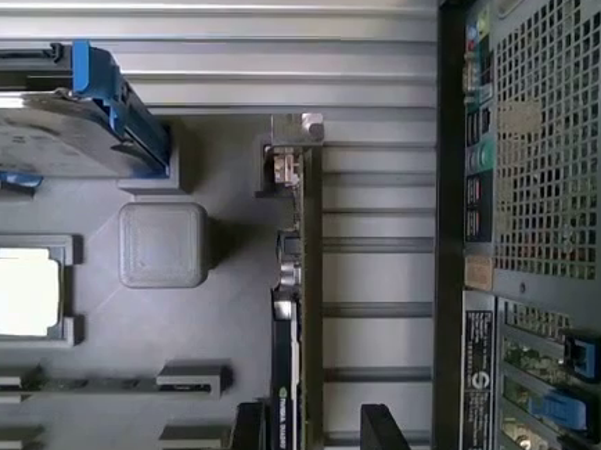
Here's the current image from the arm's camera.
The spot at [468, 436] and the spot at [500, 213]: distance? Give it in centimetres.
About 13.5 centimeters
depth of the spot at [355, 252]
Give it in centimetres.
About 33.0 centimeters
How far is the spot at [344, 413] from where the picture was taken? Give it in centimetres.
About 32.7 centimeters
What is the depth value of the spot at [500, 213]? Give it in centimetres.
About 26.8 centimeters
